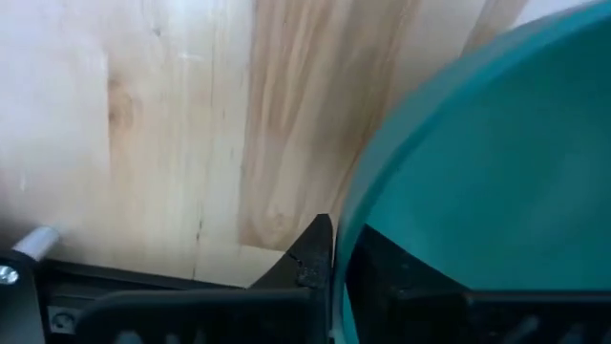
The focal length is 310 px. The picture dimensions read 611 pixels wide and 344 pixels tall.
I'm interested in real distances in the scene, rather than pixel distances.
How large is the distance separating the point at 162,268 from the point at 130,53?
11.8 cm

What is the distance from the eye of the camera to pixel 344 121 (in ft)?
0.464

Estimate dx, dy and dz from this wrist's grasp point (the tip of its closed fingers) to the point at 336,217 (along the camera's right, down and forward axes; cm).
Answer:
(0.5, 0.4, 5.7)

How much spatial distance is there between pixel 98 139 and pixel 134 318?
131 mm

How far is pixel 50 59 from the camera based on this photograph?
0.397 ft

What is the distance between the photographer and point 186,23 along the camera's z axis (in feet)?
0.386

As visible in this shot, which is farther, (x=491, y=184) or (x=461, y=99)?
(x=491, y=184)

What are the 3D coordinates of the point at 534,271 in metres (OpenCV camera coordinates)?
(0.102, 0.044, 0.138)

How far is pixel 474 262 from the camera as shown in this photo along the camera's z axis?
13.6 centimetres

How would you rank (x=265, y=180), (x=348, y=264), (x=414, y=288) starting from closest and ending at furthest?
(x=414, y=288), (x=348, y=264), (x=265, y=180)

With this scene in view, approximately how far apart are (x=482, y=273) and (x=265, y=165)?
0.364 ft

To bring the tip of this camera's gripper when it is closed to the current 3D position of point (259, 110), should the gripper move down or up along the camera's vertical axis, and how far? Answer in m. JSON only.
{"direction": "up", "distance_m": 0.047}

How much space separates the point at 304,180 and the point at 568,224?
118mm

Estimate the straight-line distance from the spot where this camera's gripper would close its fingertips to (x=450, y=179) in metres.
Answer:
0.049

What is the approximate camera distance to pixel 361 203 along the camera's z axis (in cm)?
7.7

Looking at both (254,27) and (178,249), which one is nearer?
(254,27)

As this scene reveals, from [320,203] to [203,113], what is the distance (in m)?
0.072

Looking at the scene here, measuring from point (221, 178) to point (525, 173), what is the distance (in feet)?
0.436

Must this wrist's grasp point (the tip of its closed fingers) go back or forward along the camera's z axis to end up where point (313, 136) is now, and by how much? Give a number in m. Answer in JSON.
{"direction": "forward", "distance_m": 0.034}

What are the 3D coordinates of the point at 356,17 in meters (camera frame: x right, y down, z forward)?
(0.019, -0.061, 0.120)

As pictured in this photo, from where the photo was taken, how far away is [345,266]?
0.270ft

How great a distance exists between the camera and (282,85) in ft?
0.432

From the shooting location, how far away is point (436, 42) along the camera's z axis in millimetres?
126

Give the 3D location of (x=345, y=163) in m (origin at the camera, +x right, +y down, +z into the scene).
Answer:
(0.018, -0.005, 0.152)

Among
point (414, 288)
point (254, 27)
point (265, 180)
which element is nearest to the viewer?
point (414, 288)

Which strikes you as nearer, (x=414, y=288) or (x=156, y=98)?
(x=414, y=288)

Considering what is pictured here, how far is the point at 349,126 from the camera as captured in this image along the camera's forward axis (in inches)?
5.61
